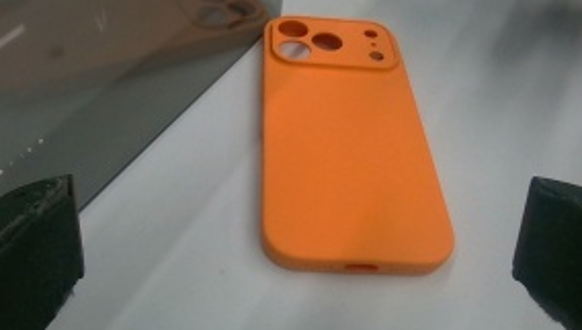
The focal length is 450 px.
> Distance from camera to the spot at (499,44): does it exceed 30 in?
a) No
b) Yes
a
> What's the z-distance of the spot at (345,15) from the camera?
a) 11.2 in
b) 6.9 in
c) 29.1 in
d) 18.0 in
a
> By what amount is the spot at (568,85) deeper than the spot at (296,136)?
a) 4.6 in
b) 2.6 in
b
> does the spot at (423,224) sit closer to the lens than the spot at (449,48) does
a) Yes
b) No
a
